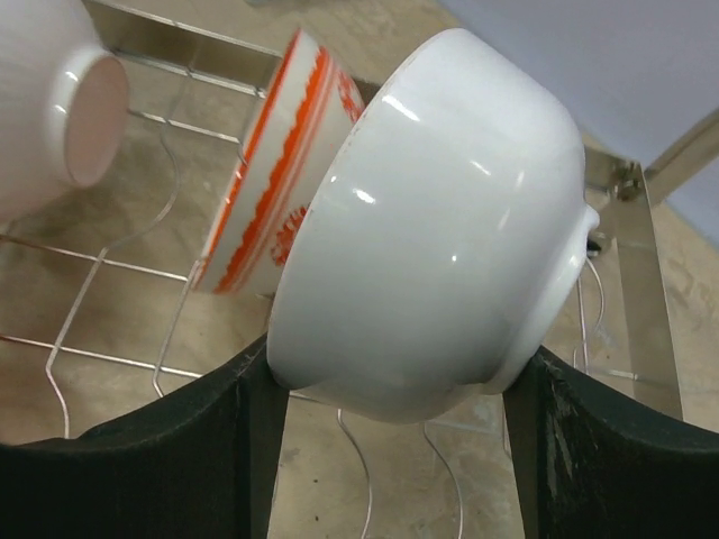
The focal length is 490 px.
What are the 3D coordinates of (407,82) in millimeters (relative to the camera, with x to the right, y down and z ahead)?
(10, -37, 95)

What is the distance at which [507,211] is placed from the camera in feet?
0.31

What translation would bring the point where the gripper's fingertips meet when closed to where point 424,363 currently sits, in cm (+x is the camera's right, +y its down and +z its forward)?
(0.2, 0.2, -4.8)

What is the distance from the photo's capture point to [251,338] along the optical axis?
26.4 centimetres

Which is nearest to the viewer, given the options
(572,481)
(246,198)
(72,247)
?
(572,481)

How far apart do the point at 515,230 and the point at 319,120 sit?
3.62 inches

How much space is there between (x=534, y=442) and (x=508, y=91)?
0.254 feet

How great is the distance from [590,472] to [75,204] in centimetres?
28.9

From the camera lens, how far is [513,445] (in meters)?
0.12

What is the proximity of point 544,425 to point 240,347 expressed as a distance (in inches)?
7.54

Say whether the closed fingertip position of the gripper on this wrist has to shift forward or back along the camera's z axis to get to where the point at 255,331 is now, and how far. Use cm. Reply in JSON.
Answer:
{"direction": "forward", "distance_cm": 11.7}

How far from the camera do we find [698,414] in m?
0.29

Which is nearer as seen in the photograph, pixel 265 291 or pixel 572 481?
pixel 572 481

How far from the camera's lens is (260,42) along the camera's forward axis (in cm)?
36.2

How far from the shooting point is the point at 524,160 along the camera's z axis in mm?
97

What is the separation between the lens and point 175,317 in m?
0.26

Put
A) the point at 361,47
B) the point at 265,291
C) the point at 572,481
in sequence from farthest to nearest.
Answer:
the point at 361,47
the point at 265,291
the point at 572,481

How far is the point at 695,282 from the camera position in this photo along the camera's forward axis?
0.34 meters

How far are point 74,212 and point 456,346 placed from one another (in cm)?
25.4

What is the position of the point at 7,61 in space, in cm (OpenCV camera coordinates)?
(-10.8, -6.4, 16.1)

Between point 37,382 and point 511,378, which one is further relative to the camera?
point 37,382

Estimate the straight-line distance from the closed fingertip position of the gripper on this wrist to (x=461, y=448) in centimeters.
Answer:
13.9

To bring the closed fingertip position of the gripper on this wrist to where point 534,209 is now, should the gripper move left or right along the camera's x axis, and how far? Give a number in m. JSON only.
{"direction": "right", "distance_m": 0.024}

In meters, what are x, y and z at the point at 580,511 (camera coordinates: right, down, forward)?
(0.037, 0.041, 0.078)

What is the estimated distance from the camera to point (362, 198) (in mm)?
93

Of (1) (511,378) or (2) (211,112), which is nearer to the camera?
(1) (511,378)

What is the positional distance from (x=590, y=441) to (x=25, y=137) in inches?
7.28
